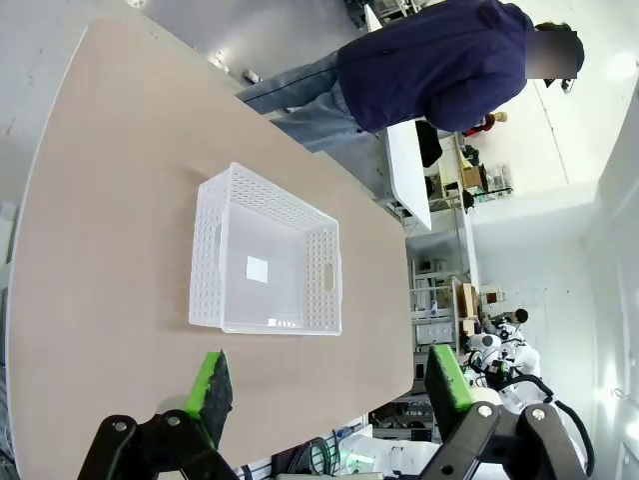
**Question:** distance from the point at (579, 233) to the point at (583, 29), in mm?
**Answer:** 2651 mm

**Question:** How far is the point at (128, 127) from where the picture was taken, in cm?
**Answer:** 42.8 cm

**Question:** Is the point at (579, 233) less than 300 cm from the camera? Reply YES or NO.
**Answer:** NO

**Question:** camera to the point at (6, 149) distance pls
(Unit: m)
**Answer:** 0.889 m

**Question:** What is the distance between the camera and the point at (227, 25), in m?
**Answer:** 1.944 m

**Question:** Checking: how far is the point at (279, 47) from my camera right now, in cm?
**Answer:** 250.0 cm

